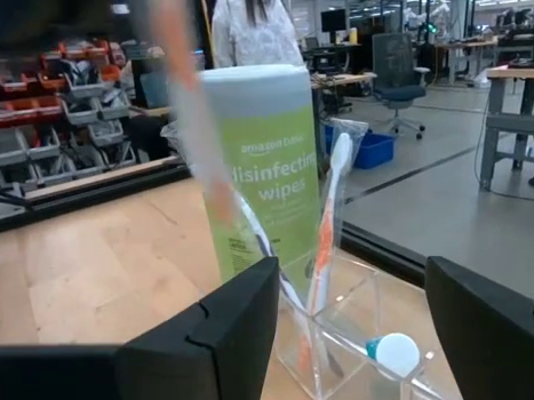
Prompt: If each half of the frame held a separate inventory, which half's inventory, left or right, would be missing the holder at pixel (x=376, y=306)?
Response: left

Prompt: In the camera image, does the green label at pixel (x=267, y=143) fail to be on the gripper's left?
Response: no

